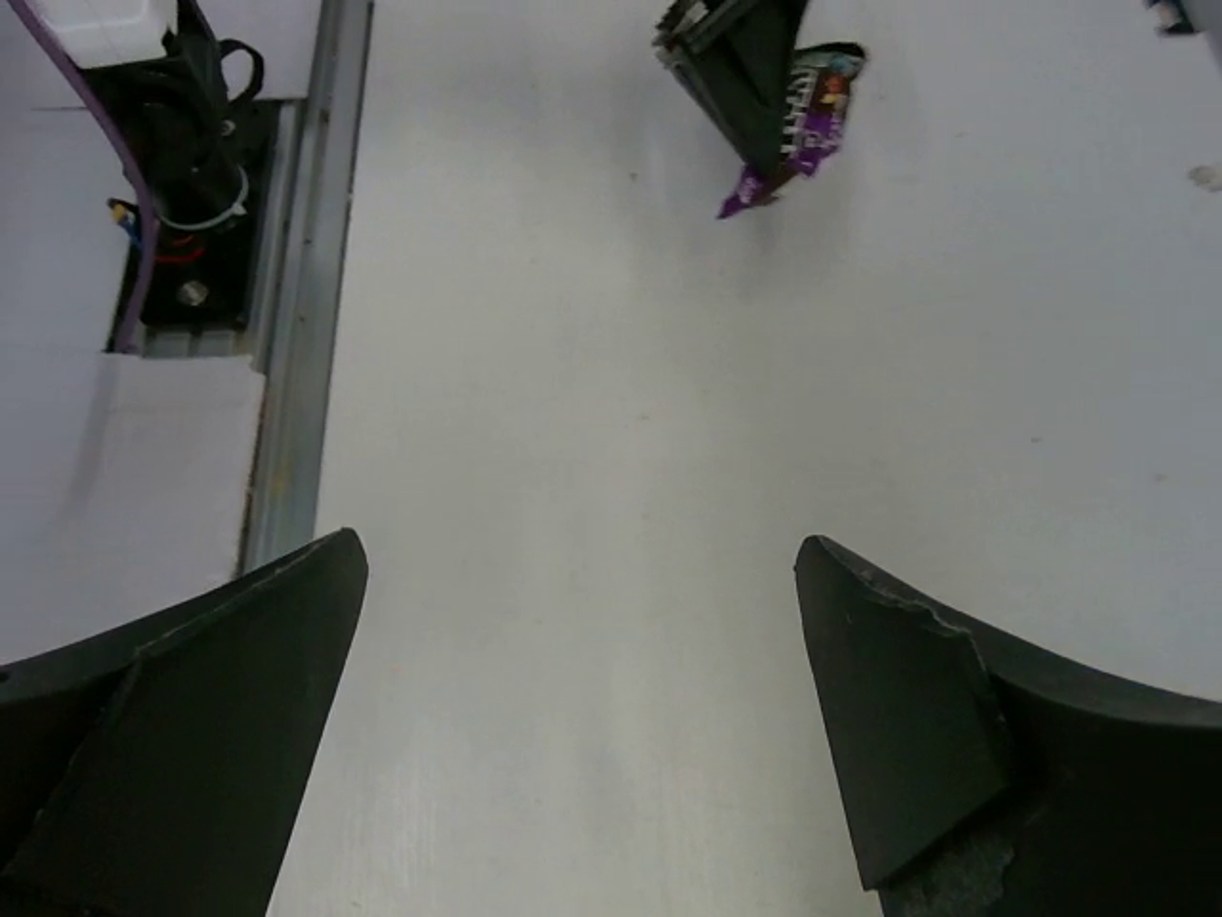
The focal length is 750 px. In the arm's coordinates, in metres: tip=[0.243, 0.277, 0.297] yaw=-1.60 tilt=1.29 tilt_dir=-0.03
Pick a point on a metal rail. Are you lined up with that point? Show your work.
Metal rail: pixel (306, 306)
Where the gripper would land if it went straight down: (597, 704)
Error right in the image ≈ -0.204 m
Error up in the image ≈ 0.259 m
Image right, in the arm's axes = (cos(yaw), sin(yaw)) = (cos(-1.60), sin(-1.60)) = (-0.029, -1.000)
Image up, in the arm's axes = (-sin(yaw), cos(yaw)) = (1.000, -0.029)
Move = error right × image right + error up × image up = -0.204 × (-0.029, -1.000) + 0.259 × (1.000, -0.029) = (0.265, 0.196) m
New position = tip + move = (0.243, 0.277) + (0.265, 0.196) = (0.508, 0.473) m
Distance to move = √(0.265² + 0.196²) = 0.330 m
Lined up (within 0.02 m)? 0.330 ≥ 0.02, so no
